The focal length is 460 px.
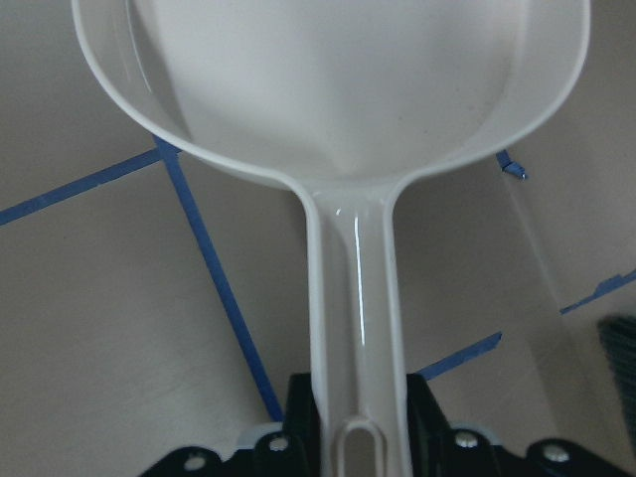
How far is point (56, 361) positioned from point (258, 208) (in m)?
0.189

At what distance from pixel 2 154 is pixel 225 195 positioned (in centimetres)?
16.8

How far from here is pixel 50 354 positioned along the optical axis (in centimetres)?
34.3

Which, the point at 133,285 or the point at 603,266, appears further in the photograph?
the point at 603,266

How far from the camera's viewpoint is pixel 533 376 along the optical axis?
0.370 meters

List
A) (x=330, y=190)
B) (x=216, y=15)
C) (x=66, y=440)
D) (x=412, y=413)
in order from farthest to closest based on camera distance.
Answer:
1. (x=66, y=440)
2. (x=216, y=15)
3. (x=330, y=190)
4. (x=412, y=413)

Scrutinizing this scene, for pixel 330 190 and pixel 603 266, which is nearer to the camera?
pixel 330 190

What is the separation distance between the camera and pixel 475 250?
371 millimetres

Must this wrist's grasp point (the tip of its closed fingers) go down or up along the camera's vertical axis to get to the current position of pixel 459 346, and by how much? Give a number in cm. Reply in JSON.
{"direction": "down", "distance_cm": 2.7}

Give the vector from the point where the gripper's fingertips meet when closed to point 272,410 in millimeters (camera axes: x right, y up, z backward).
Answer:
(-49, -74, -194)

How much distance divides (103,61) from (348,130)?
0.107 meters

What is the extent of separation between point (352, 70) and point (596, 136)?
10.45 inches

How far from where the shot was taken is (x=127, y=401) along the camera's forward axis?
0.346m

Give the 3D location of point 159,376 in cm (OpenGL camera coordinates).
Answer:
(-12.2, -10.3, -34.8)

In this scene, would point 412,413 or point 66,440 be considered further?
point 66,440

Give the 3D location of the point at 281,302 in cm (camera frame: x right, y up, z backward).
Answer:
(-3.0, -4.8, -35.8)

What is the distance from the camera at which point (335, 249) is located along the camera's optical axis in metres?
0.153

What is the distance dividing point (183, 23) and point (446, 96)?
0.417 ft

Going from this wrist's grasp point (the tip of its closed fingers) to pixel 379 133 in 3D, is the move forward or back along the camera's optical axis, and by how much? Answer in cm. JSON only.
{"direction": "forward", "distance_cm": 5.9}

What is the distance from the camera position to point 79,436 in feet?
1.123

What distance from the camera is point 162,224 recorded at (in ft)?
1.157

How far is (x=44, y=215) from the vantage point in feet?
1.135

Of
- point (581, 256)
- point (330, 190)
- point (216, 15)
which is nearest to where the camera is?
point (330, 190)

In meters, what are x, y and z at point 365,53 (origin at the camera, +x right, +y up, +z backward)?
(0.022, 0.091, -0.224)

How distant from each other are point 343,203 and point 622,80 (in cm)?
35.6

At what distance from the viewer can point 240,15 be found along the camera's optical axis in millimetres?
215

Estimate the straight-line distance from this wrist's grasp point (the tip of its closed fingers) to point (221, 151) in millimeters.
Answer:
125
